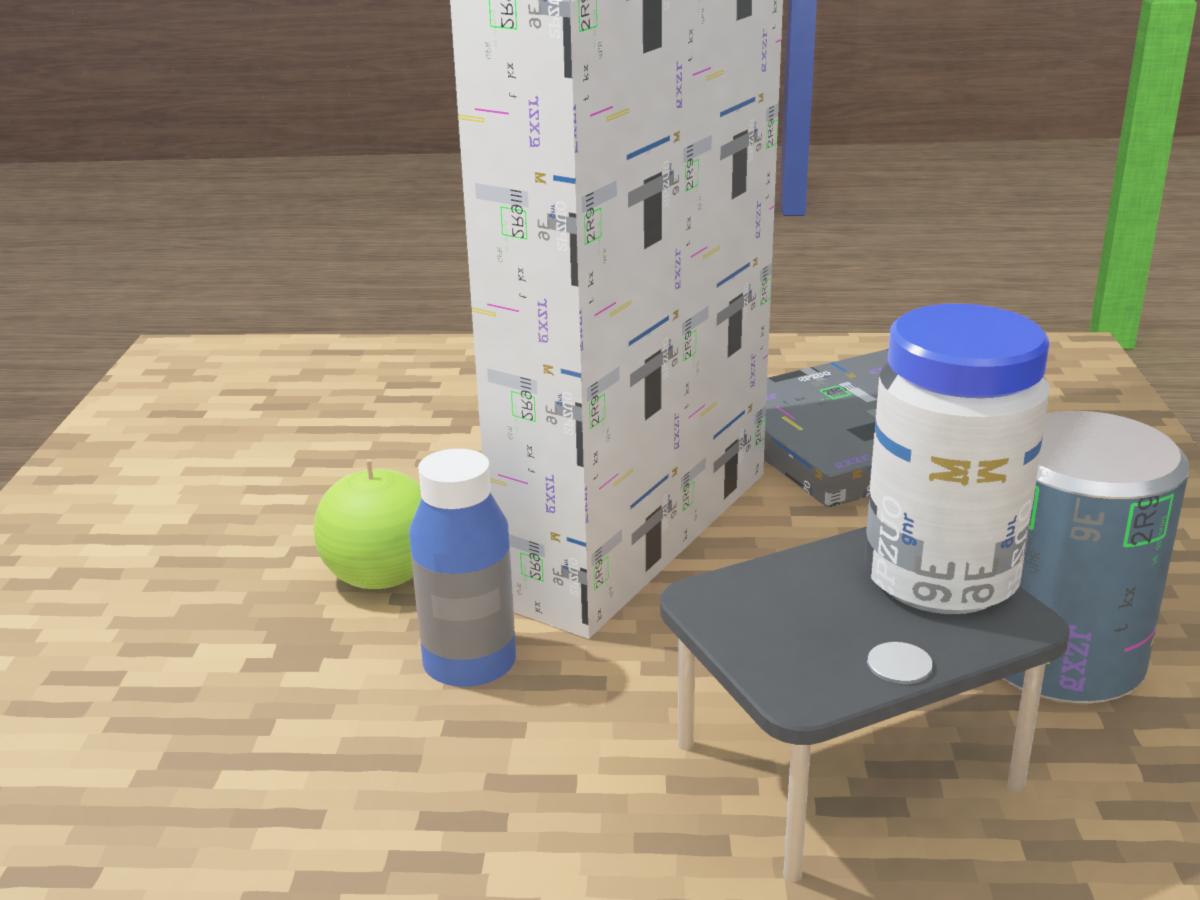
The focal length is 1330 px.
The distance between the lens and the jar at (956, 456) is 470 mm.
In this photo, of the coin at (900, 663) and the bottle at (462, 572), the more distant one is the bottle.
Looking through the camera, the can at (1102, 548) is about 536 mm away.
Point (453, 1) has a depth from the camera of 521 mm.
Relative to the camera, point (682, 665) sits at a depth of 537 mm.
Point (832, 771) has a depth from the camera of 543 mm.
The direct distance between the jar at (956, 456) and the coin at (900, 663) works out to 77 mm.
